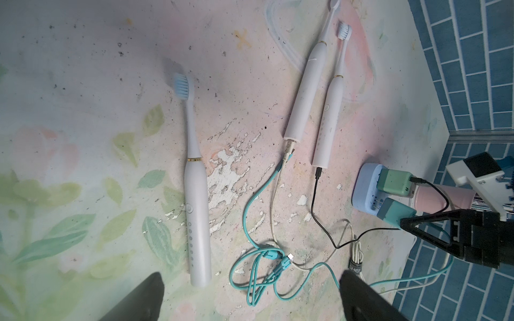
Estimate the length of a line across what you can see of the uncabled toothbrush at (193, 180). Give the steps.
Physical span ≈ 21.2 cm
Edges: (181, 72), (205, 285)
Span in the image = √((205 − 181)² + (285 − 72)²) = 214 px
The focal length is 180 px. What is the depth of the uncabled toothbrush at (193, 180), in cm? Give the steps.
Depth = focal length × physical span / span in the image = 180 × 21.2 / 214 = 17.8 cm
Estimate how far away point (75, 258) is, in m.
0.160
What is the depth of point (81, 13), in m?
0.140
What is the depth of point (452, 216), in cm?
25.5
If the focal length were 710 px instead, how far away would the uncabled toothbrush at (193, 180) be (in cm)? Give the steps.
Depth = focal length × physical span / span in the image = 710 × 21.2 / 214 = 70.3 cm
